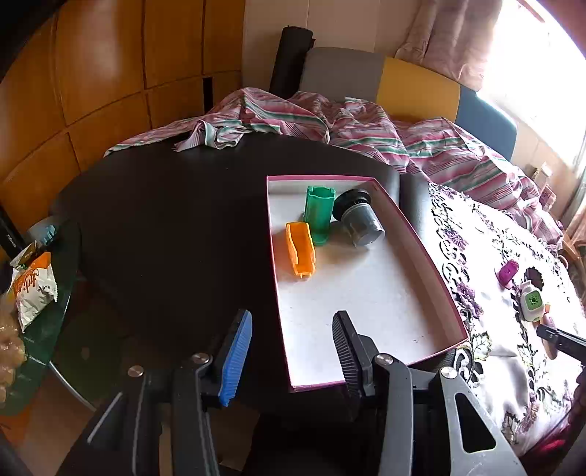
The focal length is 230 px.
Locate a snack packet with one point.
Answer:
(35, 289)

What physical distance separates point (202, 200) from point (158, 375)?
32.8cm

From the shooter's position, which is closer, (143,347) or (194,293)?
(143,347)

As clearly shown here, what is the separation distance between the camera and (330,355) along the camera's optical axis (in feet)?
0.63

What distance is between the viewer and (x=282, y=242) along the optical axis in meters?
0.28

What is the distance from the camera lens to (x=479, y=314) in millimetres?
225

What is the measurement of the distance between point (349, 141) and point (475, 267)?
1.722ft

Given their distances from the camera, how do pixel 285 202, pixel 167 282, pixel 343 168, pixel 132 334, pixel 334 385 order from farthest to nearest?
pixel 343 168 → pixel 285 202 → pixel 167 282 → pixel 132 334 → pixel 334 385

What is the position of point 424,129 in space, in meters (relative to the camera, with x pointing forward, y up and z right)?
(0.632, 0.473, 0.499)

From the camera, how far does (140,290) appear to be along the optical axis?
8.91 inches

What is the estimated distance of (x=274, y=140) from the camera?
20.90 inches

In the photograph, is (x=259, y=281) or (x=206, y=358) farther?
(x=259, y=281)

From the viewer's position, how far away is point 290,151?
1.610ft

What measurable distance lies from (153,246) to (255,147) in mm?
355

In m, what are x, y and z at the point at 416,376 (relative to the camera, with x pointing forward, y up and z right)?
(0.066, -0.045, 0.047)

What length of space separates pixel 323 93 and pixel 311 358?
43.12 inches

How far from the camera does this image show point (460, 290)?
0.818ft

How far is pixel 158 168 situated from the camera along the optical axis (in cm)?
42.1
